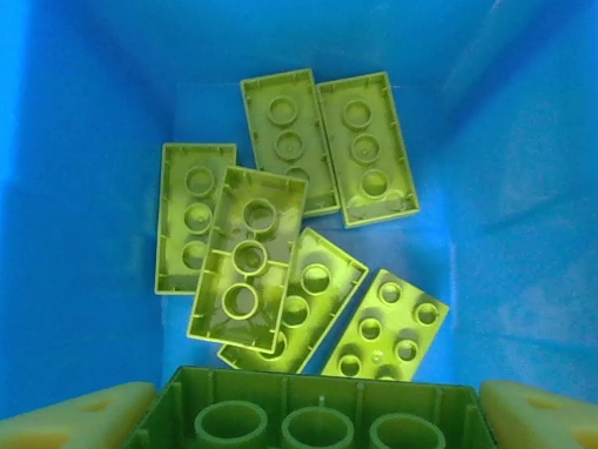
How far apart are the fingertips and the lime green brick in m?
0.011 m
